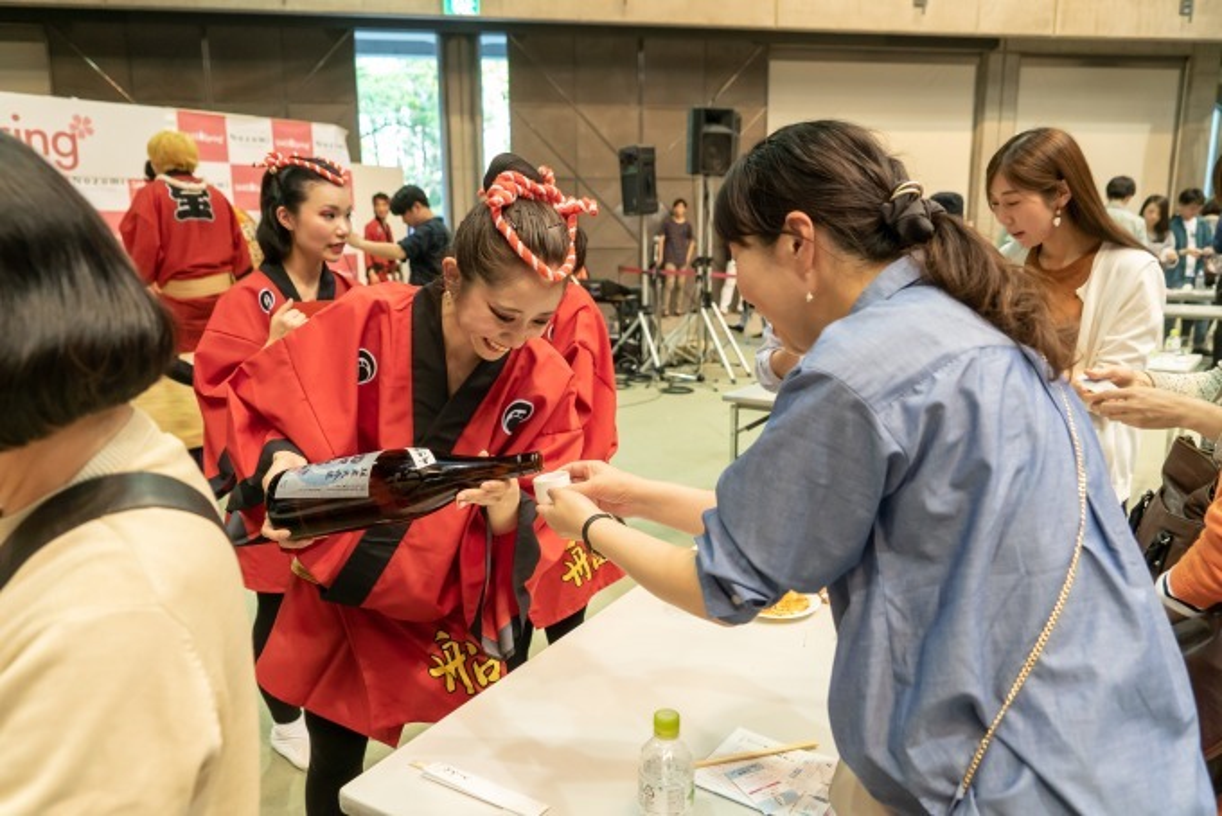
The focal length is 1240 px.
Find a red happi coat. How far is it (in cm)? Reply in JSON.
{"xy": [383, 574], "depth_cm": 183.4}
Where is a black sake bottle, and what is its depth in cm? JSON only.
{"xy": [380, 487], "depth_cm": 174.4}
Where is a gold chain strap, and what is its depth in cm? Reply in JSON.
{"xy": [1055, 608], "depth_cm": 127.6}
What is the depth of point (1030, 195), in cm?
253.1
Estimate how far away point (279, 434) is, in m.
1.91
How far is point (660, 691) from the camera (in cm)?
178.0
